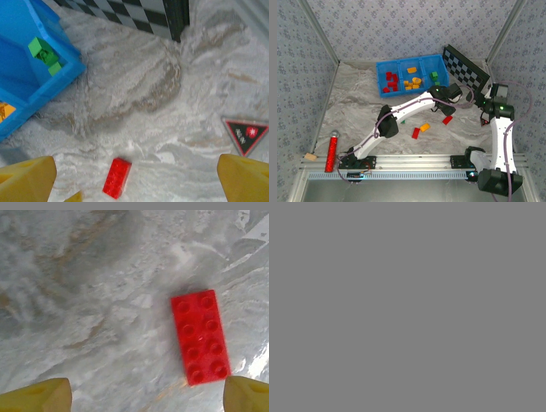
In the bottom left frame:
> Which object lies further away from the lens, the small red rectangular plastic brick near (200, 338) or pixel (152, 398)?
Pixel (152, 398).
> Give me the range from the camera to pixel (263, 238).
19.2 cm.
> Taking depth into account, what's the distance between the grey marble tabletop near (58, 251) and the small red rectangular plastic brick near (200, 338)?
12.5 cm.
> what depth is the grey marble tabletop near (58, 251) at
20.6 cm.
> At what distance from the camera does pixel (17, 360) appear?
21.6 cm.
